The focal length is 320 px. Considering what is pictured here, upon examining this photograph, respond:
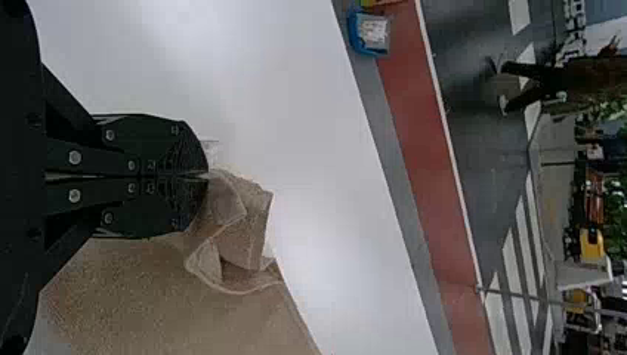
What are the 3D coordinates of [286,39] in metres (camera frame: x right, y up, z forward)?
(-0.032, 0.160, 0.373)

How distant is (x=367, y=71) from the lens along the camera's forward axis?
1.956 meters

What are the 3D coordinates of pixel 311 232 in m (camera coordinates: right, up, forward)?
(-0.003, -0.068, 0.387)

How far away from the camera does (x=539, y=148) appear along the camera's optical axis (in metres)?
6.015

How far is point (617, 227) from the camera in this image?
792.5 centimetres

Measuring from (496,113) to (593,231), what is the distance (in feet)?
18.533

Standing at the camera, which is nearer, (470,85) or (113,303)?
(113,303)

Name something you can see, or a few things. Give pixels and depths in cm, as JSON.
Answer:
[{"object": "towel", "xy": [178, 303], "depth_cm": 26.3}]

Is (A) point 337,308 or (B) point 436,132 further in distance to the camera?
(B) point 436,132

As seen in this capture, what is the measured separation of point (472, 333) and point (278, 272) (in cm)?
349.1

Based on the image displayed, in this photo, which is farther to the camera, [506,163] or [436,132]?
[506,163]

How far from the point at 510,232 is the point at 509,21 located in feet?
11.041

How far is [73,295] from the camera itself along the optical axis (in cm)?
21.5

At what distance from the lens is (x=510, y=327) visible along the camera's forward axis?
4.105 metres

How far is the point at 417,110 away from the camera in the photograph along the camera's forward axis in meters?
2.452

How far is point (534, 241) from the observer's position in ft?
18.151

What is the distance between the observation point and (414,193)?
7.671 feet

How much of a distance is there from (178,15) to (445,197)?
2.815 metres
